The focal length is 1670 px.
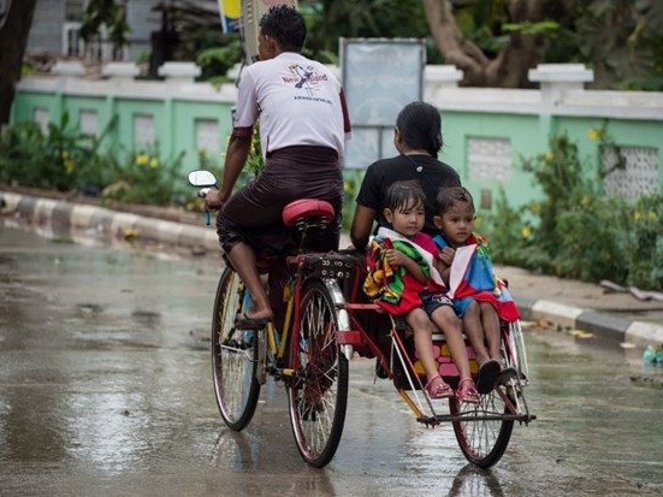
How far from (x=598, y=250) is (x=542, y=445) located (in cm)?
676

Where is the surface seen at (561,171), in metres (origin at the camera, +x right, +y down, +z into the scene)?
(2.19, -0.73, 15.88)

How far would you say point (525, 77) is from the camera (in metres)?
24.0

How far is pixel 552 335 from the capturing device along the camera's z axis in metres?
13.0

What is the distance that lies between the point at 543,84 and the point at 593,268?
2456 mm

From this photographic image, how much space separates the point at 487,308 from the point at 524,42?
1669 cm

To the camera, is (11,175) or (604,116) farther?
(11,175)

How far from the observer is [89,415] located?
9.12m

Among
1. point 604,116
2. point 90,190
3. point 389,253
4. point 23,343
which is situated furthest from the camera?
point 90,190

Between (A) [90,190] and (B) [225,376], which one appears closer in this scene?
(B) [225,376]

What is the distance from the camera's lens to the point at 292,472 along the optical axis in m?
7.75

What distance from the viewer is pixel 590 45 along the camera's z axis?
21.6 m

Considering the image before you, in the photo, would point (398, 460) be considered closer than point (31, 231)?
Yes

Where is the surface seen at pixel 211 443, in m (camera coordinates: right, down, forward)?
(-0.61, 0.99, 8.44)

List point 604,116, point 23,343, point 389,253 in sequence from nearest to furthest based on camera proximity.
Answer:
point 389,253 < point 23,343 < point 604,116

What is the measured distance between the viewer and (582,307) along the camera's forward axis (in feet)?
44.4

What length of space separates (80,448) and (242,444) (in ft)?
2.69

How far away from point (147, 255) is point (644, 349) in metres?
7.80

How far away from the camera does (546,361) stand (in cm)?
1156

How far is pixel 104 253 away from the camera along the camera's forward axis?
18.7 metres

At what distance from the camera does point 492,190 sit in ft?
57.1

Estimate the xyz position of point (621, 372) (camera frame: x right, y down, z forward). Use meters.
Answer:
(1.94, 0.83, 11.13)

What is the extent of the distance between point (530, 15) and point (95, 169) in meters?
7.12
